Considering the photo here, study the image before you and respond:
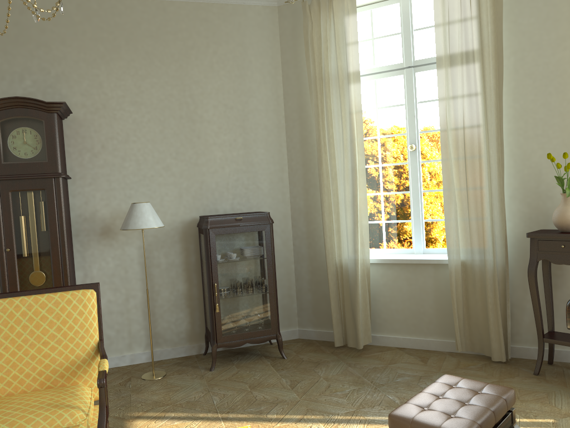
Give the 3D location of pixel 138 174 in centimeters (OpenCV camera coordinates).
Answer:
(-141, -38, 476)

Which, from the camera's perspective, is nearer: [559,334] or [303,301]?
[559,334]

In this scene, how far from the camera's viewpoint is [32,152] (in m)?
4.03

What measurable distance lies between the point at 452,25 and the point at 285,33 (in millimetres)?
1720

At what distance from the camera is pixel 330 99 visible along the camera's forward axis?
15.7 ft

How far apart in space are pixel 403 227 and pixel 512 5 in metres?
2.19

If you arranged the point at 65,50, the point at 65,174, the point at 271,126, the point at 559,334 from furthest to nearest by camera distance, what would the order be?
1. the point at 271,126
2. the point at 65,50
3. the point at 65,174
4. the point at 559,334

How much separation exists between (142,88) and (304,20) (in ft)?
5.61

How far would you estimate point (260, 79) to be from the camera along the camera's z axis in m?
5.09

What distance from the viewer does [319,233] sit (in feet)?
16.7

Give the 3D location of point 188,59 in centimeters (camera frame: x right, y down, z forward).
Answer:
(-95, -152, 488)

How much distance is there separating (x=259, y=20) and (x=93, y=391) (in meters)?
3.84

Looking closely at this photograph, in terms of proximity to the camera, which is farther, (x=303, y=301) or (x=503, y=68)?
(x=303, y=301)

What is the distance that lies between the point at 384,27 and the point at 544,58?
1.56 meters

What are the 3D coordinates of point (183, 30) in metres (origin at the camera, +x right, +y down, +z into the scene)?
(-1.00, -1.80, 4.86)

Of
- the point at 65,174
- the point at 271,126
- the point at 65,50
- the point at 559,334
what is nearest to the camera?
the point at 559,334

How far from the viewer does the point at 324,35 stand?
4.73 meters

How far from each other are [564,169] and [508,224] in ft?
2.22

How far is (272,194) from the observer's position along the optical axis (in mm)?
5158

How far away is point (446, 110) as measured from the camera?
14.0ft

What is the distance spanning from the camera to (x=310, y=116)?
504cm

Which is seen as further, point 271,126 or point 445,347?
point 271,126

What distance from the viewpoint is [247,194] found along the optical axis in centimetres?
508
